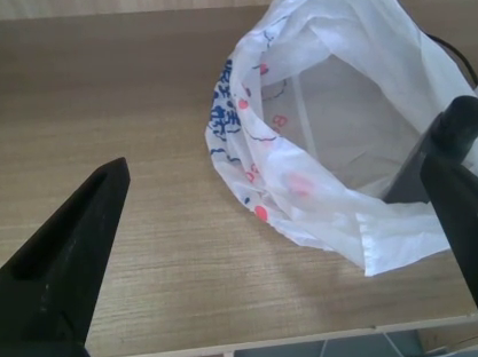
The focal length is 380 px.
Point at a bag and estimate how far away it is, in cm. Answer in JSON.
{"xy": [338, 81], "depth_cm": 45.9}
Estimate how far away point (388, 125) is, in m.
0.426
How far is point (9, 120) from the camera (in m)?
0.422
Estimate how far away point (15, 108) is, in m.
0.433
